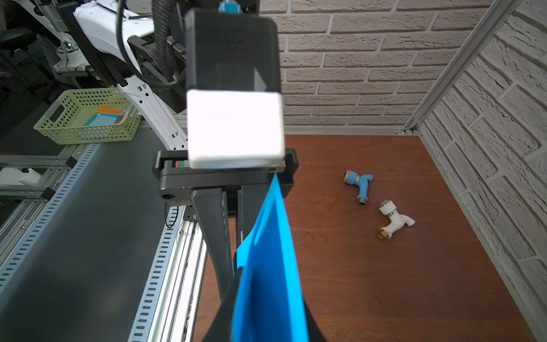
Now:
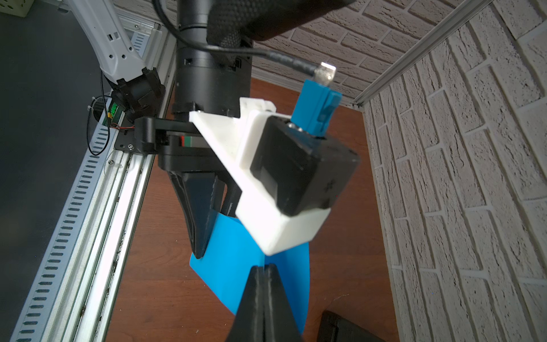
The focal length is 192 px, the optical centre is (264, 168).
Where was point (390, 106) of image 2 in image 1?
[452, 121]
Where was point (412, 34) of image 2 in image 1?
[448, 46]
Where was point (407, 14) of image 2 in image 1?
[432, 32]
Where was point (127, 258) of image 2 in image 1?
[195, 324]
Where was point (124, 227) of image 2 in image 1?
[191, 291]
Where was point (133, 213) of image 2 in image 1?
[198, 277]
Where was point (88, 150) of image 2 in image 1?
[165, 225]
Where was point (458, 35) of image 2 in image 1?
[509, 26]
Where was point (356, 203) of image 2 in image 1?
[444, 244]
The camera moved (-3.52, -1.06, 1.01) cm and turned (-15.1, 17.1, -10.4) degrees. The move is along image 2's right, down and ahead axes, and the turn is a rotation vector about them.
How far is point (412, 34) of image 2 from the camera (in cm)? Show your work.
Match in image 1: (448, 46)
Lens distortion: small, but non-square pixels can throw off triangulation
Estimated depth ≈ 59.1 cm
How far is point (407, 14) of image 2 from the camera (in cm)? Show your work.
Match in image 1: (432, 32)
Lens distortion: small, but non-square pixels can throw off triangulation
Estimated depth ≈ 54.4 cm
